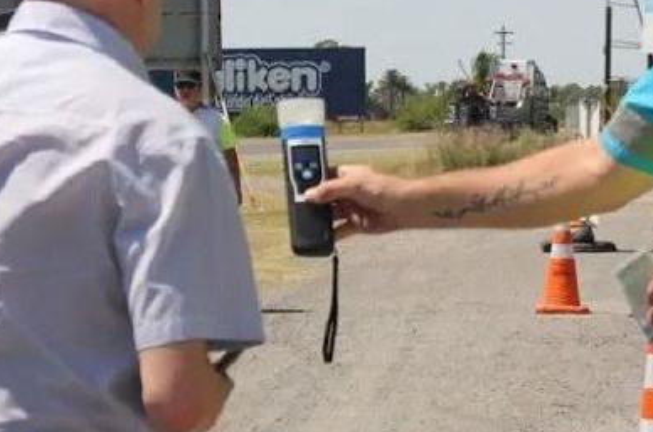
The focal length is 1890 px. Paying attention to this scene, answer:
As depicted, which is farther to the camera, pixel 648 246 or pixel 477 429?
pixel 648 246

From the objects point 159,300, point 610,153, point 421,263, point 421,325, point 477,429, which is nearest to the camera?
point 159,300

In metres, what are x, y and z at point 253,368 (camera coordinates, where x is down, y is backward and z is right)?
(0.91, -11.30, -0.44)

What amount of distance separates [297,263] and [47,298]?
17.3 m

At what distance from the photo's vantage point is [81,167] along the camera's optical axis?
275cm

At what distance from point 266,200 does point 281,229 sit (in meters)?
7.40

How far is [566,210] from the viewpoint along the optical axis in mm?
3874

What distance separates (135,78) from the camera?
290 cm

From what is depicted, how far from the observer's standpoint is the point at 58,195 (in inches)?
108

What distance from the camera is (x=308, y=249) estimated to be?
3.80 m

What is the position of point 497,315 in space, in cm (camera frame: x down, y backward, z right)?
(75, -1429, 129)

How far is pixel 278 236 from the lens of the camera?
79.3ft

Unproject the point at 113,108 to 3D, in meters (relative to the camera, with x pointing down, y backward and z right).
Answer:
(-0.16, -2.79, -0.31)

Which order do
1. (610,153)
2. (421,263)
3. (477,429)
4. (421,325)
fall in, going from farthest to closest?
(421,263)
(421,325)
(477,429)
(610,153)

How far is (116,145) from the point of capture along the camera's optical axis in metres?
2.75

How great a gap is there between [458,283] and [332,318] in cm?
1345

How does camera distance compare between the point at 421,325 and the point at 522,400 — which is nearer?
the point at 522,400

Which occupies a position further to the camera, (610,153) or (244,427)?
(244,427)

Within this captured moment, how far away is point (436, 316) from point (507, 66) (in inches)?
2265

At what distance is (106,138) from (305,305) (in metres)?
12.4

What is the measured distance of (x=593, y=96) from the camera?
4827 cm

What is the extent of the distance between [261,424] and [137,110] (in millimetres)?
6643

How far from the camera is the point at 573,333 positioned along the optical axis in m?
13.0
